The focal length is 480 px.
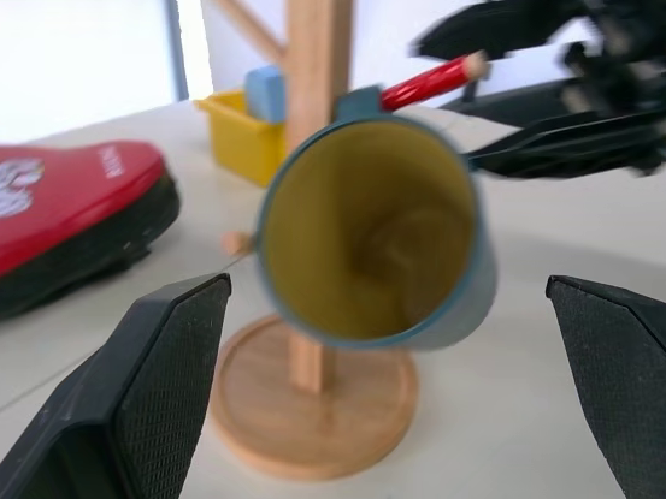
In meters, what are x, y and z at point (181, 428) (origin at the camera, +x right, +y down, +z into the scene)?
(-0.024, 0.029, 0.077)

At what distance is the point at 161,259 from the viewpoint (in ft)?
1.343

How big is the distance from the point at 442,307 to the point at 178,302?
8.5 centimetres

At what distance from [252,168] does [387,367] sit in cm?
30.5

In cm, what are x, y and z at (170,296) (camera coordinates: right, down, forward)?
(-2.7, 0.8, 8.1)

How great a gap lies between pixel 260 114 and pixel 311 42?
0.319 m

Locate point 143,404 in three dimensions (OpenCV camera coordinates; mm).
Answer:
(-25, 21, 65)

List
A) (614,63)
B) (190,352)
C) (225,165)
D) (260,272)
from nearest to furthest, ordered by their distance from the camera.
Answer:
(190,352) < (260,272) < (614,63) < (225,165)

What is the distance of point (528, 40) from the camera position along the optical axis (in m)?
0.235

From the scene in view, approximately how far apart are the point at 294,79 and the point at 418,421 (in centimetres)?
20.3

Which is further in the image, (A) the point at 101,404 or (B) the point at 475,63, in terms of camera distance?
(B) the point at 475,63

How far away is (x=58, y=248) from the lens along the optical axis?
0.331 meters

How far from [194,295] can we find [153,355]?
0.019 meters

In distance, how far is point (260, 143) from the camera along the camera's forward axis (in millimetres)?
496

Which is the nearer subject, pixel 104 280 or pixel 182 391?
pixel 182 391

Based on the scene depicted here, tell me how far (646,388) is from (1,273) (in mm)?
356

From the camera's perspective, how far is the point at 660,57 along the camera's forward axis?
0.177 m

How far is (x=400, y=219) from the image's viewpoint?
204 millimetres

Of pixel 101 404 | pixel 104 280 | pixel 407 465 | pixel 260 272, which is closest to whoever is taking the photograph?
pixel 101 404

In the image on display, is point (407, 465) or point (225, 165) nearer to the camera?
point (407, 465)

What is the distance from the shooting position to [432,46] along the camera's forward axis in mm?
228

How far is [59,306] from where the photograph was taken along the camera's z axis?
1.161 ft

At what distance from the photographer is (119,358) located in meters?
0.066
